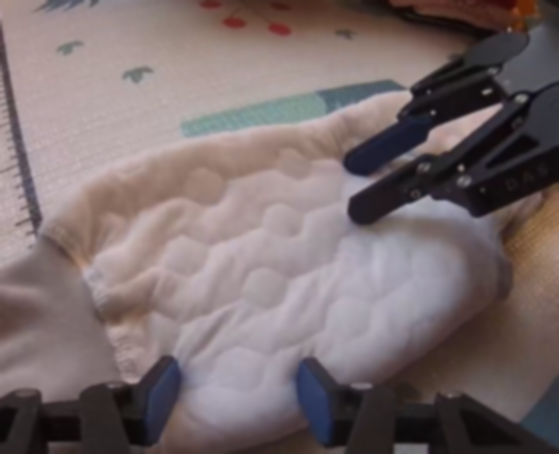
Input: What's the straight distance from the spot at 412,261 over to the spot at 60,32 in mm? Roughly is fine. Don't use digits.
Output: Three hundred thirty-nine millimetres.
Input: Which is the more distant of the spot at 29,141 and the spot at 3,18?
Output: The spot at 3,18.
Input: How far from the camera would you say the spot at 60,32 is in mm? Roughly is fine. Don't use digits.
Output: Three hundred three millimetres.
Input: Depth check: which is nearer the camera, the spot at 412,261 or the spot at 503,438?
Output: The spot at 503,438.
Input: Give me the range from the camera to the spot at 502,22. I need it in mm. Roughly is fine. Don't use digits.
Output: Four hundred thirty-three millimetres.
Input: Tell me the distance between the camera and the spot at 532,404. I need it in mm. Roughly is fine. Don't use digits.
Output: One hundred seventy-one millimetres.
